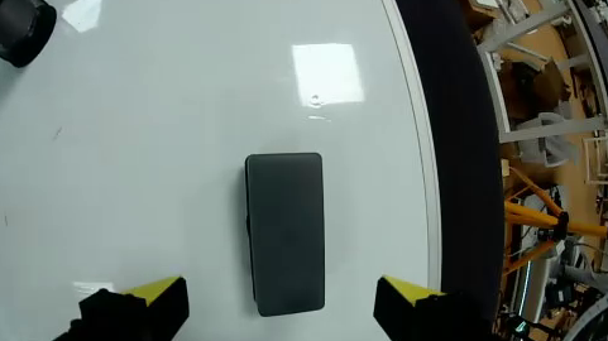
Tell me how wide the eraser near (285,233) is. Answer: ~4.6 centimetres
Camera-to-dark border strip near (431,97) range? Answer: ~21.8 centimetres
